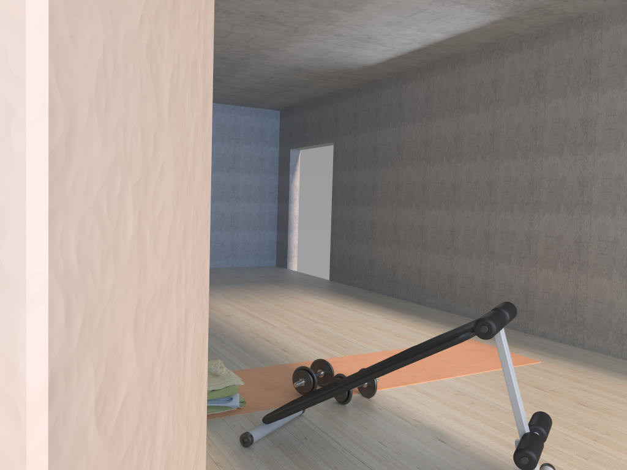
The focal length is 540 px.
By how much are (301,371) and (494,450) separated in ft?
3.74

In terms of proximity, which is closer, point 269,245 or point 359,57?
point 359,57

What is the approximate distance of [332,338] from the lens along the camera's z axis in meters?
4.63

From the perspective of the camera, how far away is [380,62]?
6.15 meters

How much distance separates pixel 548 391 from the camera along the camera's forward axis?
3447 mm

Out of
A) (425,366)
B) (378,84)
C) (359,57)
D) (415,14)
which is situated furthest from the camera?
(378,84)

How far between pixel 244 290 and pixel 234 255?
2537 millimetres

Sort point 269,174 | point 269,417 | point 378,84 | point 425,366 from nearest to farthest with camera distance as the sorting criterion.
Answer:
point 269,417
point 425,366
point 378,84
point 269,174

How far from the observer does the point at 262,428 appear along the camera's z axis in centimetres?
261

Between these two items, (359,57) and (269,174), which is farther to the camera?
(269,174)

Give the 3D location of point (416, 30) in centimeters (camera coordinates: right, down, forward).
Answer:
(95, -189, 500)

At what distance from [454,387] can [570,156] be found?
2.39 m

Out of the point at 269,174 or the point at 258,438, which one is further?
the point at 269,174

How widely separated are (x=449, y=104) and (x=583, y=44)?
1.59 m

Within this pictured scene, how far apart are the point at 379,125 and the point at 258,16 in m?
2.69

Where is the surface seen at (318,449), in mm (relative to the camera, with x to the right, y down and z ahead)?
(21, 1003, 2538)

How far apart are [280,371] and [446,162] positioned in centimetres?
332

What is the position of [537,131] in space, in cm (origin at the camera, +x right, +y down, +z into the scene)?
(203, -93, 492)

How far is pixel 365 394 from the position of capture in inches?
128

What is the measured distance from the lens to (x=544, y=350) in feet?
14.6

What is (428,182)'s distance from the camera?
6213 mm

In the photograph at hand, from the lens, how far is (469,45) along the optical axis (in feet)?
17.8

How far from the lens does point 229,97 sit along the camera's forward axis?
853 centimetres
